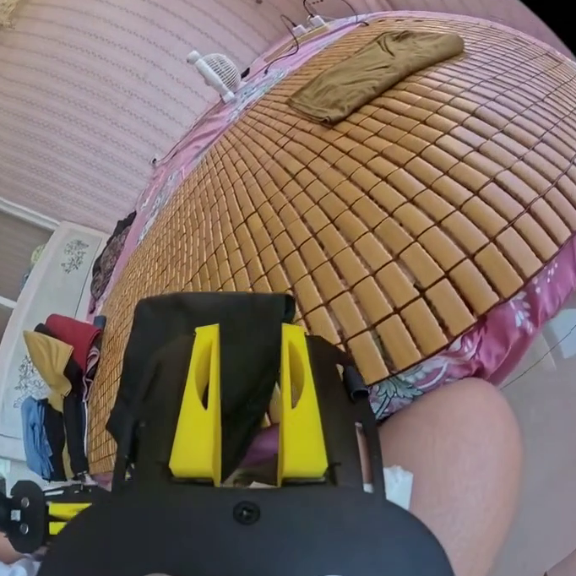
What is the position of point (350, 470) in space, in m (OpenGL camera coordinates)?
(0.019, -0.049, -0.052)

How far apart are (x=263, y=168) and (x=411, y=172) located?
273mm

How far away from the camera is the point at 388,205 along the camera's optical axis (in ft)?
0.709

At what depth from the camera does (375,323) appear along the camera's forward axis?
0.596 ft

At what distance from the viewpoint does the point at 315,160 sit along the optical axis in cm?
31.1

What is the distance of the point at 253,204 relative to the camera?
1.199ft

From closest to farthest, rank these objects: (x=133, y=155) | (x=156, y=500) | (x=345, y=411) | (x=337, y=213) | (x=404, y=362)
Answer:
(x=156, y=500) → (x=345, y=411) → (x=404, y=362) → (x=337, y=213) → (x=133, y=155)

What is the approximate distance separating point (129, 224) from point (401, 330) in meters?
1.663

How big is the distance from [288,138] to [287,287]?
308 mm

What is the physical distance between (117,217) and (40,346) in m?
1.548

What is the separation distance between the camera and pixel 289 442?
5.9 cm

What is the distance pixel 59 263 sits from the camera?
1.243 m

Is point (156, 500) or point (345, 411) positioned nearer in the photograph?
point (156, 500)

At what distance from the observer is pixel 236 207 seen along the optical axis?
39.6 centimetres

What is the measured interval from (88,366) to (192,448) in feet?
3.158

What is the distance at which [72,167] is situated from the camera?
125.9 cm

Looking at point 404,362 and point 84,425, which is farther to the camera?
point 84,425

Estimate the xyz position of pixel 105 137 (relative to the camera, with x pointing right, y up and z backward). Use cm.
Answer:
(-128.6, 121.9, -125.7)

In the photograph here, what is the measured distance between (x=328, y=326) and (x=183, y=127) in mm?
1958

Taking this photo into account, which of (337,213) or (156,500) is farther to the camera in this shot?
(337,213)

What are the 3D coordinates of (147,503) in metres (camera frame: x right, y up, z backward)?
(-0.030, -0.048, -0.032)

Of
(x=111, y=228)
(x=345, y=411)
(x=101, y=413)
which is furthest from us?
(x=111, y=228)

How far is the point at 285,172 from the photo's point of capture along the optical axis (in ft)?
1.137
